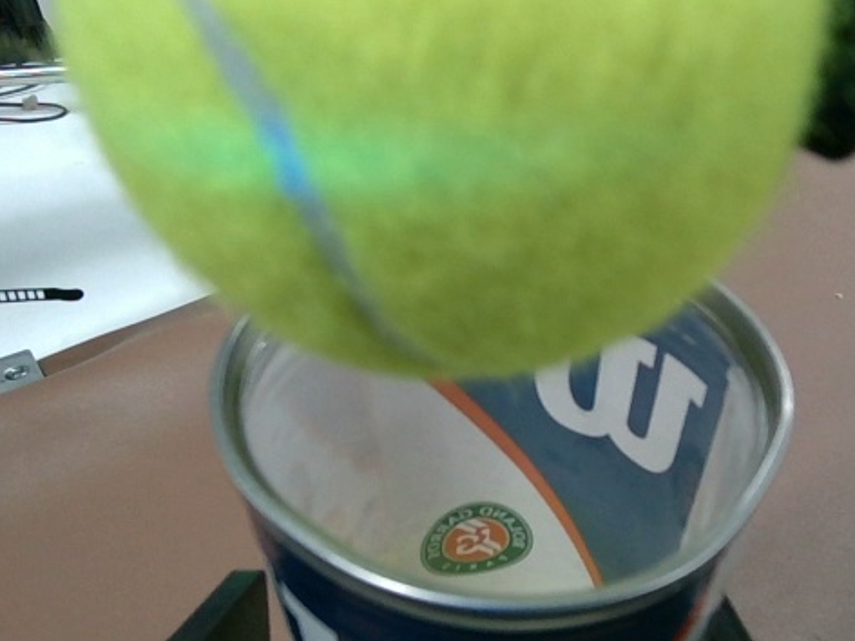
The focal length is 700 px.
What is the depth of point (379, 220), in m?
0.071
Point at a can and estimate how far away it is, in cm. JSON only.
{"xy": [497, 553], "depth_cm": 17.3}
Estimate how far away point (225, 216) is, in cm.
7.4
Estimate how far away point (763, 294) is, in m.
0.506
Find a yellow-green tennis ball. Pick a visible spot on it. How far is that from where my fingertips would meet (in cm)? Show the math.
Where the fingertips would meet: pixel (476, 618), depth ≈ 16.4 cm
Yellow-green tennis ball: pixel (451, 142), depth ≈ 6.7 cm
Ahead = object depth − fingertip depth = 6.7 − 16.4 = -9.7 cm
Right of the fingertips ≈ 0.4 cm
Down from the fingertips ≈ -8.3 cm
Straight-line distance = √(ahead² + right² + down²) = √((-9.7)² + 0.4² + (-8.3)²) = 12.8 cm
